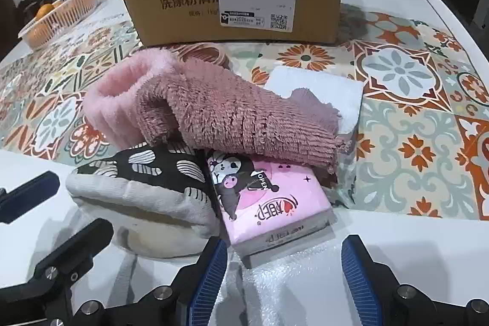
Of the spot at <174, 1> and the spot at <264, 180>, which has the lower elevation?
the spot at <264, 180>

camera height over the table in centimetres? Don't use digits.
fourteen centimetres

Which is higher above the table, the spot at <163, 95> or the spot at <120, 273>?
the spot at <163, 95>

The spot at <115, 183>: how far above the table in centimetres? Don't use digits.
five centimetres

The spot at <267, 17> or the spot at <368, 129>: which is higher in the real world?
the spot at <267, 17>

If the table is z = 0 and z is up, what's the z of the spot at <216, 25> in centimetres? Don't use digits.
two centimetres

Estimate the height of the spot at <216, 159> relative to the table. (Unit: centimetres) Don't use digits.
three centimetres

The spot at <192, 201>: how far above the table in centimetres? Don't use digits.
four centimetres

